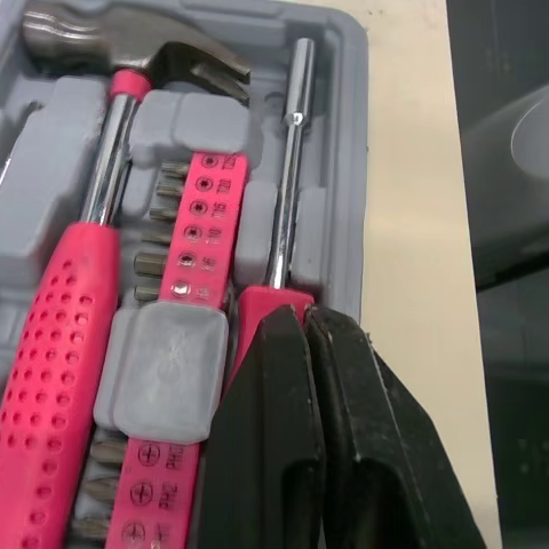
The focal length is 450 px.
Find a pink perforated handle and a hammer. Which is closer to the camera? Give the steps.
Pink perforated handle: at (46, 414), depth ≈ 9.8 cm
Hammer: at (140, 46), depth ≈ 14.2 cm
Compare the depths: 9.8 < 14.2
Closer: pink perforated handle
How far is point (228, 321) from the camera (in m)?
0.113
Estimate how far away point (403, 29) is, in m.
0.179
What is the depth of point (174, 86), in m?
0.149
